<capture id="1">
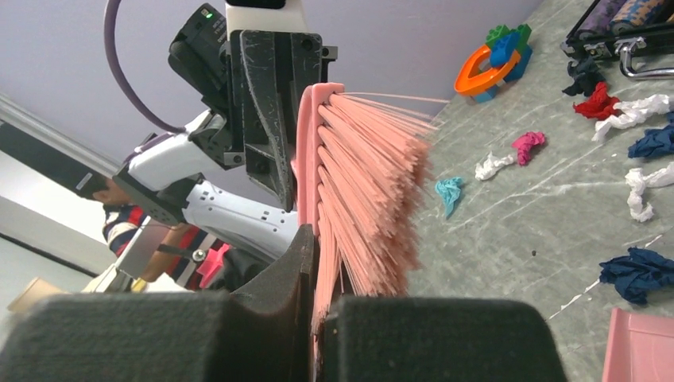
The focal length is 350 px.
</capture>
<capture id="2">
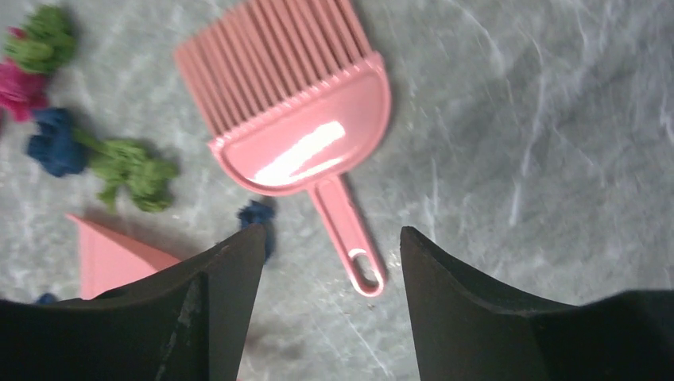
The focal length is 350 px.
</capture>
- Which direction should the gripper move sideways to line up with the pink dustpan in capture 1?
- Right
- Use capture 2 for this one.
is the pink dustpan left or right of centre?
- Left
